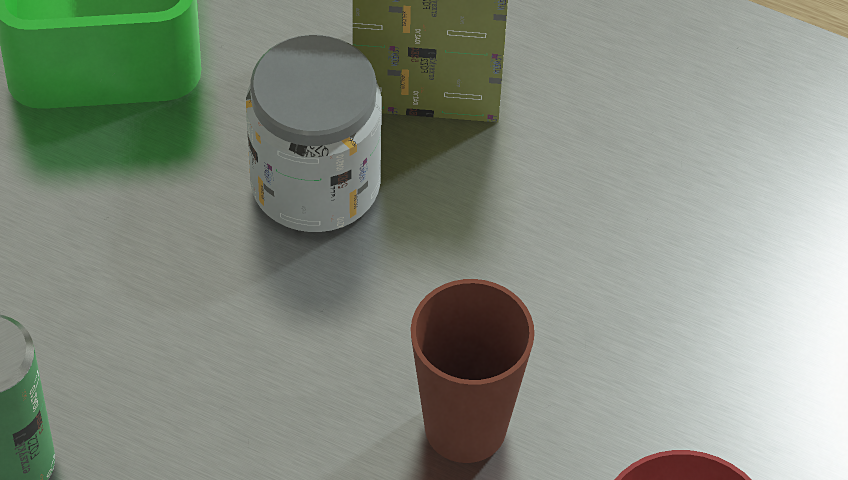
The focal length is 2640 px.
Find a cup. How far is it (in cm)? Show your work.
Location: (470, 348)
Endpoints: (413, 353), (520, 385)
Apparent span = sqrt((520 - 413)^2 + (385 - 353)^2) = 112 px
Real span: about 6.7 cm
Distance = focal length * real span / apparent span = 2640 * 6.7 / 112 = 157.9 cm
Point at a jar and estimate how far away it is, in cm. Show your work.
Location: (314, 133)
Endpoints: (314, 35), (314, 231)
Apparent span = 231 - 35 = 196 px
Real span: about 12.8 cm
Distance = focal length * real span / apparent span = 2640 * 12.8 / 196 = 172.4 cm
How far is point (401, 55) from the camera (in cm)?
169.3
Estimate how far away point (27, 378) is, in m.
1.49
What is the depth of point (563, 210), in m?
1.71
